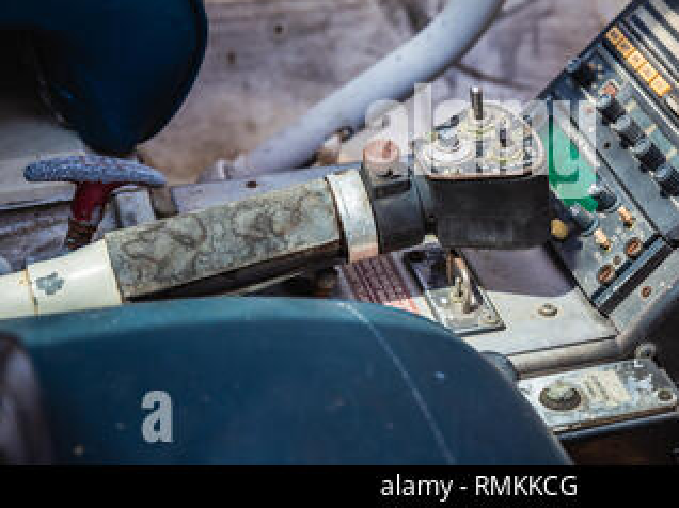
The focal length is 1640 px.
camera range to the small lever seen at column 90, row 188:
1.132m
